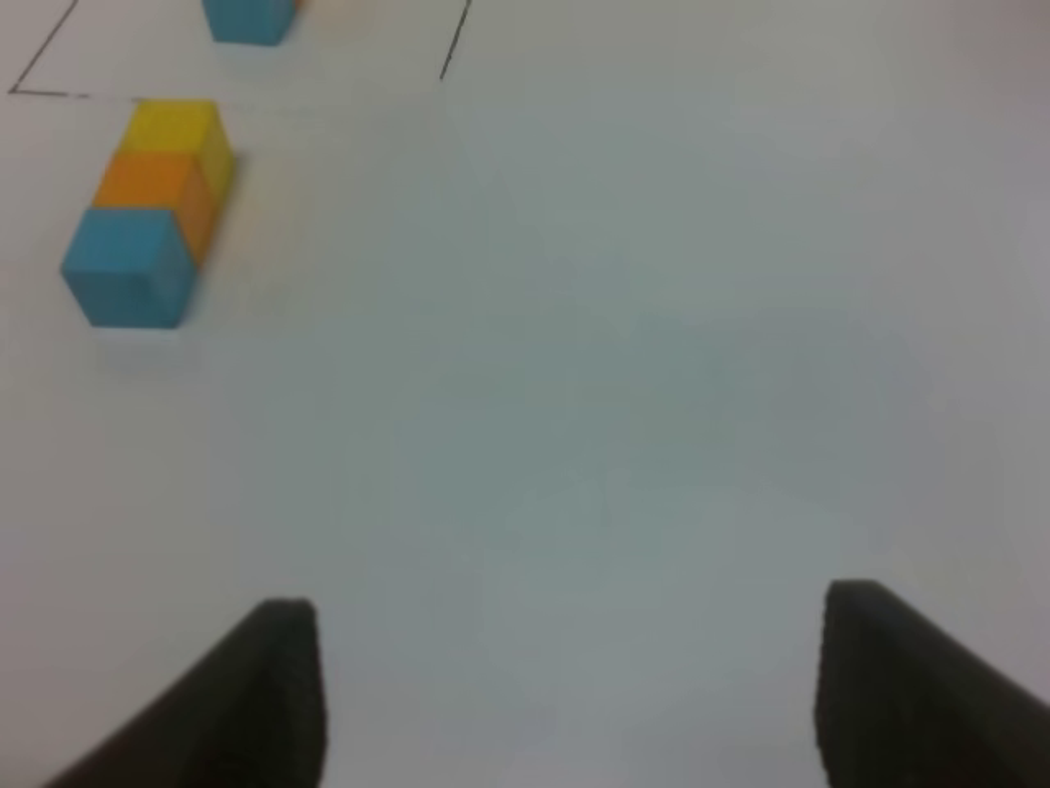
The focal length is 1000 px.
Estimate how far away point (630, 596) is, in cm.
38.1
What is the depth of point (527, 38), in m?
0.614
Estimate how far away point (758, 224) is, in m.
0.511
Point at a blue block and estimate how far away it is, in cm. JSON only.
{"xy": [128, 271], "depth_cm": 44.0}
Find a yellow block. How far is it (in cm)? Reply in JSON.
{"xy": [166, 127], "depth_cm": 50.1}
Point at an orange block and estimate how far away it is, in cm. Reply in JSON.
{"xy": [169, 181], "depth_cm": 47.8}
